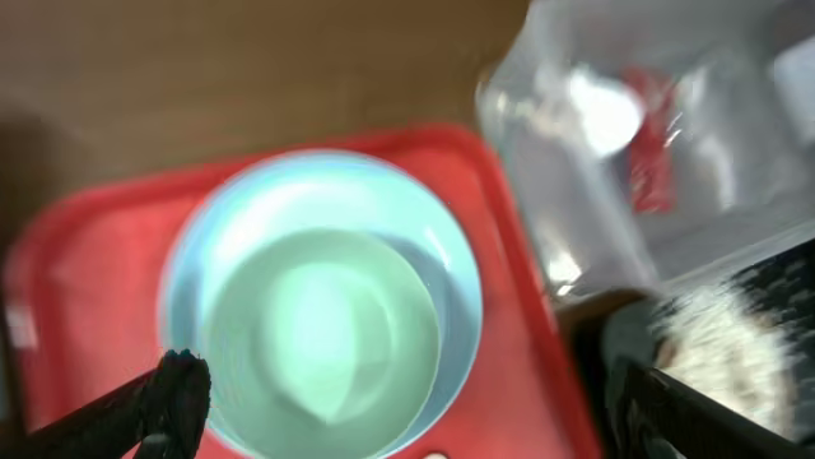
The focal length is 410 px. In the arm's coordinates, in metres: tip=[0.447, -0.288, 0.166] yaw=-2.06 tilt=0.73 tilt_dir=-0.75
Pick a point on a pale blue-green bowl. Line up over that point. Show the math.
Pale blue-green bowl: at (318, 318)
Spot straight below the gripper: (344, 349)
Gap right in the image: about -0.017 m
Gap up in the image: about 0.019 m
Image right, in the arm's axes = (cos(yaw), sin(yaw)) = (cos(-2.06), sin(-2.06)) = (-0.470, -0.883)
Image up, in the arm's axes = (-sin(yaw), cos(yaw)) = (0.883, -0.470)
Move = gap right * image right + gap up * image up = -0.017 * (-0.470, -0.883) + 0.019 * (0.883, -0.470) = (0.025, 0.006) m
Goal = tip + move = (0.447, -0.288) + (0.025, 0.006) = (0.472, -0.282) m
Length of the move = sqrt(0.025^2 + 0.006^2) = 0.026 m
Already lined up (within 0.02 m)? 0.026 >= 0.02, so no
